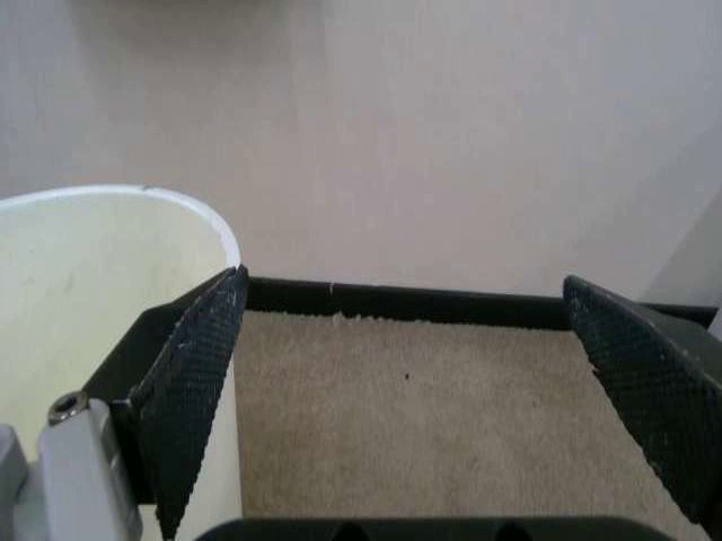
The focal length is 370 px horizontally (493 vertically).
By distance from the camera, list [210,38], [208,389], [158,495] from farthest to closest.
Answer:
[210,38] → [208,389] → [158,495]

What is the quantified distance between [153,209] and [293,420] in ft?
0.936

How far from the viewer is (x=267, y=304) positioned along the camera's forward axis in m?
0.661

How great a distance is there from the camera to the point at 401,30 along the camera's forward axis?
19.39 inches

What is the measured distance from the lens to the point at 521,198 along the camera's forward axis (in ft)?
1.911

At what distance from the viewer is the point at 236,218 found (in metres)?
0.607

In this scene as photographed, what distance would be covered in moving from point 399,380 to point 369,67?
1.148 ft

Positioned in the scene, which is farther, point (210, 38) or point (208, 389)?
point (210, 38)

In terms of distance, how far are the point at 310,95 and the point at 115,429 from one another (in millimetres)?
508

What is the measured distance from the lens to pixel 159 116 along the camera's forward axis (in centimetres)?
54.3

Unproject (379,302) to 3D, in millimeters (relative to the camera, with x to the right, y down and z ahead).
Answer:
(41, 39, 659)

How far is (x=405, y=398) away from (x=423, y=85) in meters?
0.342

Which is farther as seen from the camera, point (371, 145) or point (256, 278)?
point (256, 278)

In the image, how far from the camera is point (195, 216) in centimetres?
32.8

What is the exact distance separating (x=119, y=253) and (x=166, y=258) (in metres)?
0.046

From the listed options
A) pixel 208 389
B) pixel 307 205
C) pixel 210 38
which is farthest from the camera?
pixel 307 205

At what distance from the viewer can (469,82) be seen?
516 millimetres

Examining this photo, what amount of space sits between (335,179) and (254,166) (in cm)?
12.7

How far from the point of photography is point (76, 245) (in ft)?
1.110

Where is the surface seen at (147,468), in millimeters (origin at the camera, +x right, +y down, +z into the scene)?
(-40, 28, 69)

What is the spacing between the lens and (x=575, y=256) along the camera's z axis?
62.1cm

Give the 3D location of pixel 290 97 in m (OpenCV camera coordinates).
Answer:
(-0.095, -0.190, 0.530)
